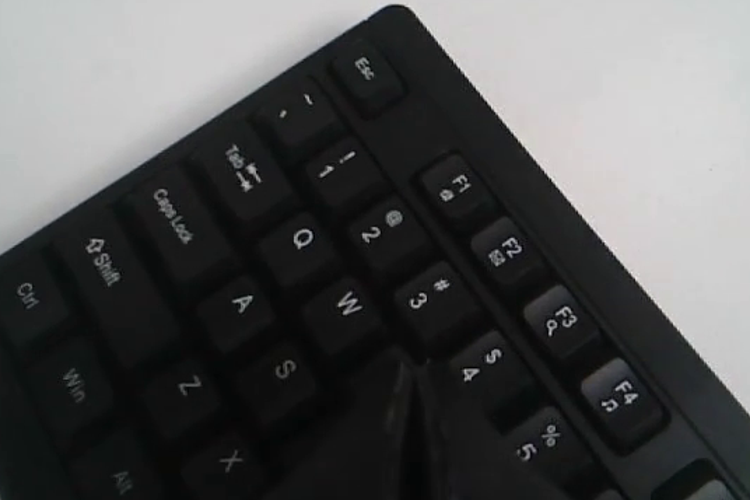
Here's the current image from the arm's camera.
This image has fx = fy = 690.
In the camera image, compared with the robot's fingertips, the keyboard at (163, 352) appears higher.
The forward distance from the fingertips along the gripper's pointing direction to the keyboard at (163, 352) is 1.4 inches.
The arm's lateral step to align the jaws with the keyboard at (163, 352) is 2.1 inches left.
